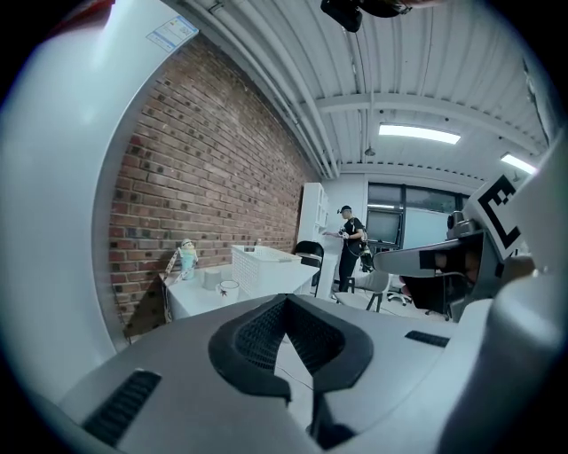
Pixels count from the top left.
- Which is farther away in this picture, the cups at (229, 286) or the spot at pixel (311, 169)?
- The spot at pixel (311, 169)
- which is deeper the spot at pixel (315, 233) or the spot at pixel (200, 165)
- The spot at pixel (315, 233)
- Relative to the camera, is the spot at pixel (349, 191) farther off than the spot at pixel (224, 109)? Yes or no?
- Yes
- What's the camera's distance to the spot at pixel (298, 114)? Use meters. No need to be exact.
- 1.3 meters
